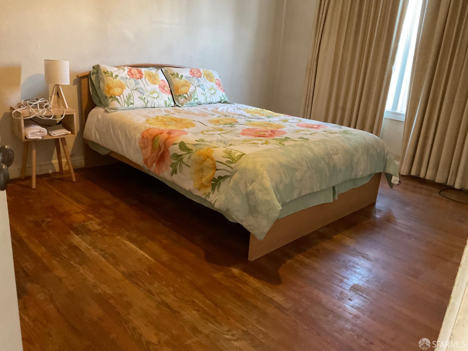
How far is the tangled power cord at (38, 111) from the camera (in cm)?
293.7
